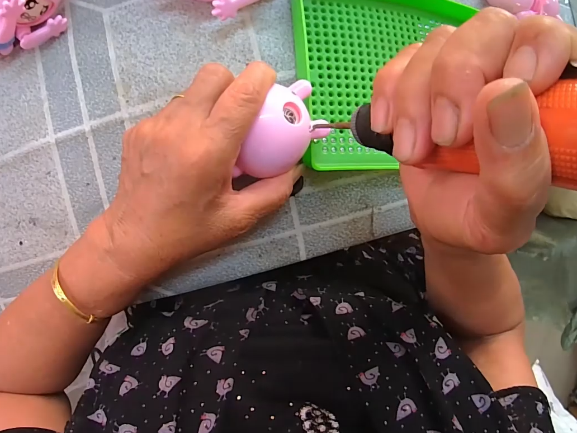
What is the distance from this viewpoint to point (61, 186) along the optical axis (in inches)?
8.52

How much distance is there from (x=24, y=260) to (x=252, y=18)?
0.866 feet

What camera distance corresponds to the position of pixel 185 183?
0.164 meters

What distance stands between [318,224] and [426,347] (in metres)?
0.124

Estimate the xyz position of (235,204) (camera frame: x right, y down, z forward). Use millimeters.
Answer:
(-30, -7, 194)

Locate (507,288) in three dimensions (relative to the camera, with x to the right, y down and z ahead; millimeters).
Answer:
(167, 51, 218)

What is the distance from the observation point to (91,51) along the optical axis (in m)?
0.202

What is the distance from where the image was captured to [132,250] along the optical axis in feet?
0.576

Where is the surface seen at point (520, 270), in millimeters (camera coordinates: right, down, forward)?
(430, 93, 520)

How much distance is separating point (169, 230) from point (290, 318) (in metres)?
0.109

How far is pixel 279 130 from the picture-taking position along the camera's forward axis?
0.190 m

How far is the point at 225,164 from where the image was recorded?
171 millimetres

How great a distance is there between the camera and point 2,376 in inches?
6.60

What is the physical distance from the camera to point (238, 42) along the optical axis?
0.752 ft

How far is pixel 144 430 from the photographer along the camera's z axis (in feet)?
0.465
